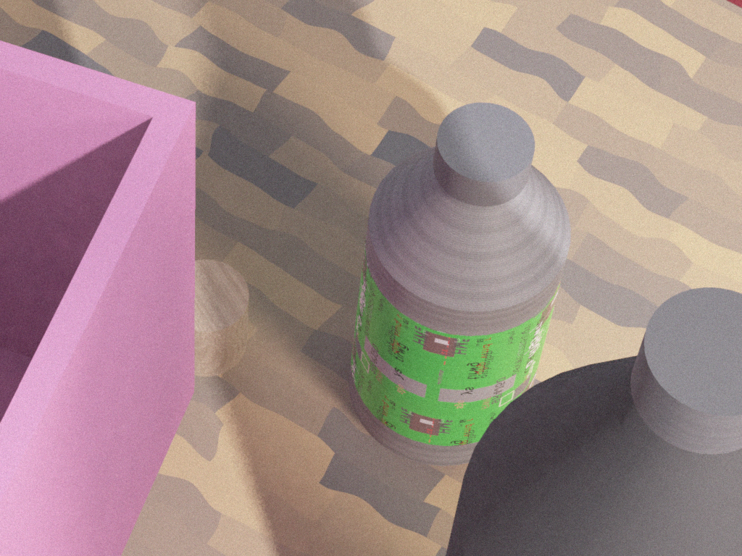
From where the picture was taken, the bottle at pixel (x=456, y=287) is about 680 mm away.
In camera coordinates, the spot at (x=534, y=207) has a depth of 681 mm.
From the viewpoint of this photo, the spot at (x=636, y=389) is 443 mm away.
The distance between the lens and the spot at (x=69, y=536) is 655 mm.
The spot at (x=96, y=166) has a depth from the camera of 664 mm.
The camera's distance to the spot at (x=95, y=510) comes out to 679 mm.
